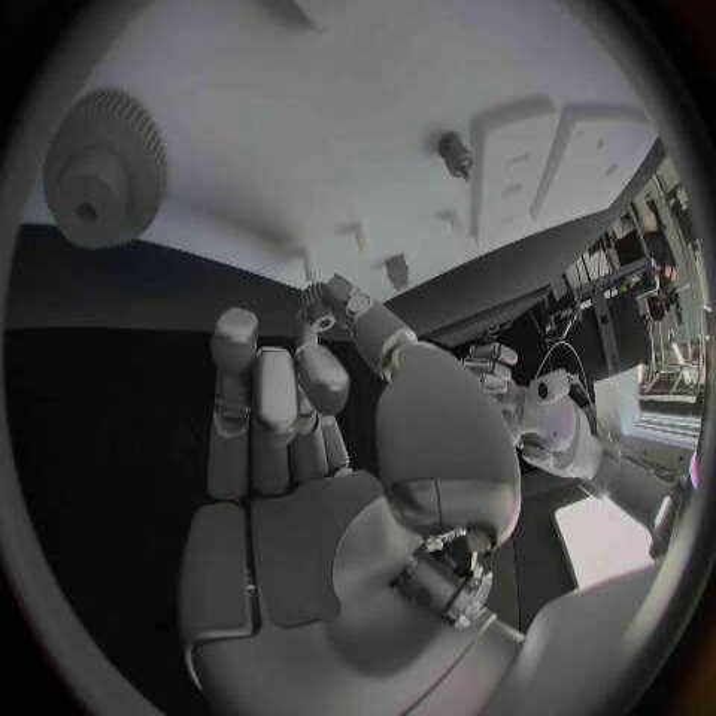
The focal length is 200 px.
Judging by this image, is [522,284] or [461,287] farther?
[522,284]

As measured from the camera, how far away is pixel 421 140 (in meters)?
0.073

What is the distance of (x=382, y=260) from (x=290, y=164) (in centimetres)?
11.6

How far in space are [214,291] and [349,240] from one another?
121 mm

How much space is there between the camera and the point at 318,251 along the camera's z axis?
139 millimetres

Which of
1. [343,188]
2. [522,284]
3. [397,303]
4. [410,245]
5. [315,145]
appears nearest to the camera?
[315,145]

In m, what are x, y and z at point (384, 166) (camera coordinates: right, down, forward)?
(0.016, -0.079, 0.085)

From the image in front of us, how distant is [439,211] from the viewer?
124mm

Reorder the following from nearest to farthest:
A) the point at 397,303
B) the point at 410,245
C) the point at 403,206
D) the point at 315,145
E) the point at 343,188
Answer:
the point at 315,145, the point at 343,188, the point at 403,206, the point at 410,245, the point at 397,303

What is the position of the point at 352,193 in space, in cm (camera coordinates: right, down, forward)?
(0.0, -7.4, 9.8)

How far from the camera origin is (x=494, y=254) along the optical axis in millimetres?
217

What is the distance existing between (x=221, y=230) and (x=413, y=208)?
121 millimetres

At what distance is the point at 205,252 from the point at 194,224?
2.2cm

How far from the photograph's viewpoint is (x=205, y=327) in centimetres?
18.7

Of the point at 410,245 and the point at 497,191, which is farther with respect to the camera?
the point at 410,245

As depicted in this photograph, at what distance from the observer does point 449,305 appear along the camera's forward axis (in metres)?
0.409

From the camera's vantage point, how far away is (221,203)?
7.6 centimetres

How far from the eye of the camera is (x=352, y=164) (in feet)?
0.268

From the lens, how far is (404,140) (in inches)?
2.86

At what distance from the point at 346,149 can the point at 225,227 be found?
73mm

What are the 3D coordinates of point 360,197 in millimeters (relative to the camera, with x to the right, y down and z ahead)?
(4, -74, 102)

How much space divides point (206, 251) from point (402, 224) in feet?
0.439

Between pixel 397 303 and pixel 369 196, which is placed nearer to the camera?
pixel 369 196
